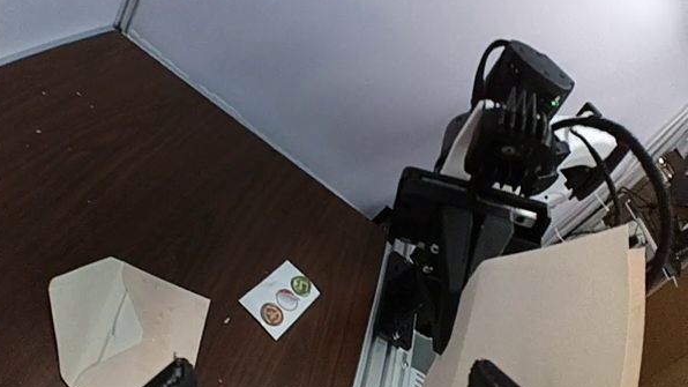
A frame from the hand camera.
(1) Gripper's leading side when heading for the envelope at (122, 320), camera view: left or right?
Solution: left
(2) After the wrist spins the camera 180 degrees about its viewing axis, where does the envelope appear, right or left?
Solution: right
